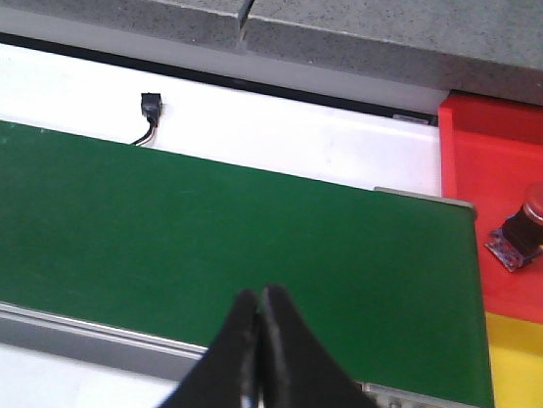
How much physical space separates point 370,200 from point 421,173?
0.473ft

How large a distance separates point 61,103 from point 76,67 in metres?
0.063

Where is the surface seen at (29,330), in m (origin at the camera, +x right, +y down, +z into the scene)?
(-0.155, 0.081, 0.308)

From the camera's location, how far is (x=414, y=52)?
459 millimetres

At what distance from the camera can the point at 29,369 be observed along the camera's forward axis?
1.105ft

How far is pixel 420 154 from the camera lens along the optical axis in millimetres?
503

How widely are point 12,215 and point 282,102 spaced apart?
1.004 feet

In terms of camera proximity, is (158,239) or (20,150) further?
(20,150)

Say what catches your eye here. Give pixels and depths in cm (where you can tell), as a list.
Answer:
- belt [194,236]: 33.3 cm
- red tray [496,147]: 51.6 cm
- small black cable connector [150,104]
- yellow tray [525,372]: 36.5 cm

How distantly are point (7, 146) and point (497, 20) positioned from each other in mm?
475

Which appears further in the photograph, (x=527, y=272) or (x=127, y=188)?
(x=527, y=272)

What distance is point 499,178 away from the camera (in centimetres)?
48.8

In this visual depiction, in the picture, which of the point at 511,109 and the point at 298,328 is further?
the point at 511,109

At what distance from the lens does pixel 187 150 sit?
0.478 meters

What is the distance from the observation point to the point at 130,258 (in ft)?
1.044

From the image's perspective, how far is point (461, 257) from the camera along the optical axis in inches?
13.51

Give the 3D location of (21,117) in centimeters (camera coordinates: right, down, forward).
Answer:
(-25.6, -8.8, 48.7)

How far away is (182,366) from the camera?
31.0 centimetres
